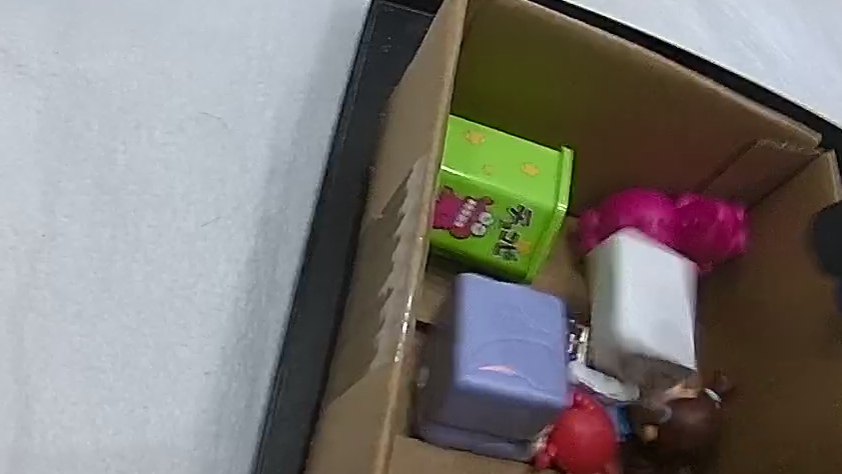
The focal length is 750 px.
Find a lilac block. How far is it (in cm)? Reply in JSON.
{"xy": [494, 380], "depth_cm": 22.7}
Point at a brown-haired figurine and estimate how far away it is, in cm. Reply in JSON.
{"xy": [677, 430], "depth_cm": 25.6}
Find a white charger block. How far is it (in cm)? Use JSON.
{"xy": [644, 285], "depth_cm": 25.2}
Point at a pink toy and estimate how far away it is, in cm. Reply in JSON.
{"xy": [699, 227], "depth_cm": 26.6}
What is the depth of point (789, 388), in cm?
23.3
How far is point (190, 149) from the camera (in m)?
0.300
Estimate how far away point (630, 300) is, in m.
0.247
